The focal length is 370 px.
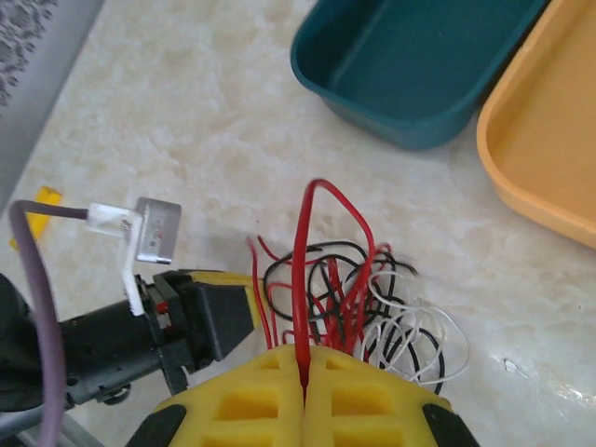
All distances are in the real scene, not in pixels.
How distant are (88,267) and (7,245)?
0.588 ft

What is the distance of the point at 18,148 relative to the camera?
57.9 centimetres

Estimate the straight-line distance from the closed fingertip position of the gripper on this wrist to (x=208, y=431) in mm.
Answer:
39

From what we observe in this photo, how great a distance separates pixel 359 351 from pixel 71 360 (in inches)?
7.85

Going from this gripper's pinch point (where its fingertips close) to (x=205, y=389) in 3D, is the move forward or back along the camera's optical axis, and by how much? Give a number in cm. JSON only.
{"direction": "back", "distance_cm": 2.4}

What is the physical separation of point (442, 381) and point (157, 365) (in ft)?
0.655

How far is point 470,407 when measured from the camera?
0.248 meters

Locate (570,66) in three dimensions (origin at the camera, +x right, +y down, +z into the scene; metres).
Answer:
(0.207, -0.122, 0.276)

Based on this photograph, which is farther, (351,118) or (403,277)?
(351,118)

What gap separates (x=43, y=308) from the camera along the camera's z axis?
0.499ft

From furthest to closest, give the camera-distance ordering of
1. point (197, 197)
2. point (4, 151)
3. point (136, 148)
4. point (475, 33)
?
point (4, 151) > point (136, 148) > point (197, 197) > point (475, 33)

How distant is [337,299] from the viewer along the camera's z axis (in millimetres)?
302

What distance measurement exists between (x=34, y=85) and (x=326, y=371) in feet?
2.318

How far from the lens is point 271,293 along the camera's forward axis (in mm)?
331

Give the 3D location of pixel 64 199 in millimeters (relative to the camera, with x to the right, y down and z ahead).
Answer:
(-315, -37, 490)

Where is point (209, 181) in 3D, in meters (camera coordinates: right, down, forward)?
(-0.095, -0.050, 0.395)

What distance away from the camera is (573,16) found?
0.261 m

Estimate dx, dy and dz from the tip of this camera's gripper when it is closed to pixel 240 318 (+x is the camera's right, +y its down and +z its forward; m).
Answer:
(-0.044, 0.033, 0.181)

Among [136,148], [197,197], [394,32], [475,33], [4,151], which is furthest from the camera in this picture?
[4,151]

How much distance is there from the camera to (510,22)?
12.02 inches

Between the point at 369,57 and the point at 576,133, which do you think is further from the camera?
the point at 369,57

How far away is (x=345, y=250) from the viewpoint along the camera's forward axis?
1.030 feet

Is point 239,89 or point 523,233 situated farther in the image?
point 239,89

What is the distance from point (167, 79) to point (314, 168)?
0.847 feet

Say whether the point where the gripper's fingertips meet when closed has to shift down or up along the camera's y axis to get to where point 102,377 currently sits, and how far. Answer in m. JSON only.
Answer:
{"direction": "down", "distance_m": 0.061}

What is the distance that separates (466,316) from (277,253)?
164 mm

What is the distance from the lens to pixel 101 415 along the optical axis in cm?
37.0
